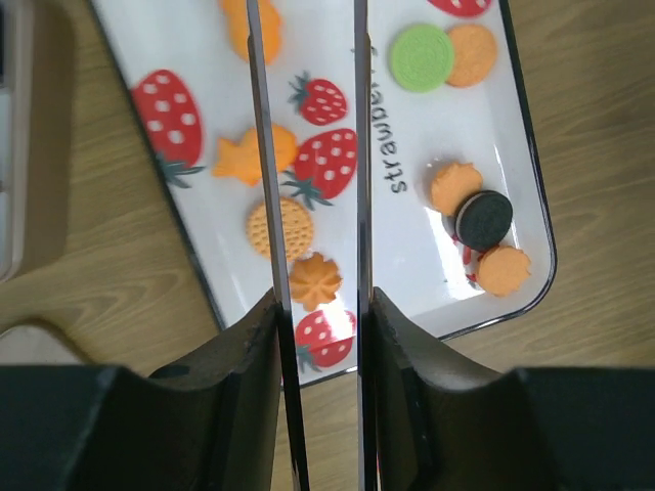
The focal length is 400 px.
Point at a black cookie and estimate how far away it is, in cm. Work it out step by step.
Position in the image: (483, 220)
Opposite edges: (467, 245), (500, 194)
Size in the image = sqrt((500 - 467)**2 + (245 - 194)**2) = 61 px
Real size ~ 4.4 cm
Depth = focal length * real size / size in the image = 400 * 4.4 / 61 = 28.9 cm
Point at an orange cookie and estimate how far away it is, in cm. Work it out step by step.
Position in the image: (474, 41)
Opposite edges: (471, 85), (473, 25)
Size in the image = sqrt((473 - 471)**2 + (85 - 25)**2) = 60 px
Real size ~ 4.1 cm
Depth = focal length * real size / size in the image = 400 * 4.1 / 60 = 27.3 cm
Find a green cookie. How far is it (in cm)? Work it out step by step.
Position in the image: (422, 60)
Opposite edges: (422, 24), (422, 91)
Size in the image = 91 - 24 = 67 px
Real size ~ 4.5 cm
Depth = focal length * real size / size in the image = 400 * 4.5 / 67 = 26.9 cm
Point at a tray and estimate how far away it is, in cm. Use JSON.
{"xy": [478, 125], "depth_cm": 30.0}
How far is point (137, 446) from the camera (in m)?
0.04
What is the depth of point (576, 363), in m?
0.35
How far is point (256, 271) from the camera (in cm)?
30.7
